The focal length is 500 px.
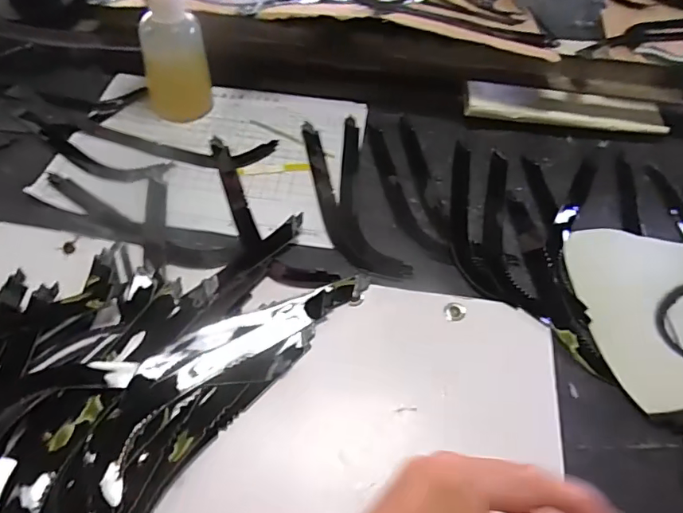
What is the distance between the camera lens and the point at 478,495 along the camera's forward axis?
7.98 inches

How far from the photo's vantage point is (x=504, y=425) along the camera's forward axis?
0.341 meters

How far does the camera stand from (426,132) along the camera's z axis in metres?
0.539

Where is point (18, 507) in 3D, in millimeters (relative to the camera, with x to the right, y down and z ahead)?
(-182, 142, 282)

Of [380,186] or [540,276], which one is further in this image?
[380,186]

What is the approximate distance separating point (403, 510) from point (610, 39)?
0.569 metres

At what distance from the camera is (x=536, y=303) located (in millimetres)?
403

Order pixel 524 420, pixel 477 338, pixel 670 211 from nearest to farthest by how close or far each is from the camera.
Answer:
1. pixel 524 420
2. pixel 477 338
3. pixel 670 211

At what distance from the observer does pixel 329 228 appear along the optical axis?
1.461 feet

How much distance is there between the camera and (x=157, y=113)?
0.541 metres

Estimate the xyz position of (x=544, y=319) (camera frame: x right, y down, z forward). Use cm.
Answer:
(15.9, 5.0, 39.3)

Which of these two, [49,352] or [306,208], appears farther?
[306,208]

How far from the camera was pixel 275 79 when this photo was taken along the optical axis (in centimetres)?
55.5

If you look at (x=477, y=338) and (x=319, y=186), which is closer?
(x=477, y=338)

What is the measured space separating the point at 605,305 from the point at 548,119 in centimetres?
23.7

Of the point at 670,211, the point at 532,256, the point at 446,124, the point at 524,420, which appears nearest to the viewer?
the point at 524,420

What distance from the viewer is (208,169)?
0.486 metres

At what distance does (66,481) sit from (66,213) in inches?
9.40

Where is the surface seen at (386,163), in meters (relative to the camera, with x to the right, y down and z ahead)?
(0.045, -0.094, 0.505)

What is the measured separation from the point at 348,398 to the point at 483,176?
0.885ft

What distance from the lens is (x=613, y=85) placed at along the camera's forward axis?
1.729ft

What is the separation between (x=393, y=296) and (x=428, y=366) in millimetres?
62

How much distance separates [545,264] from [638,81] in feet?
0.855
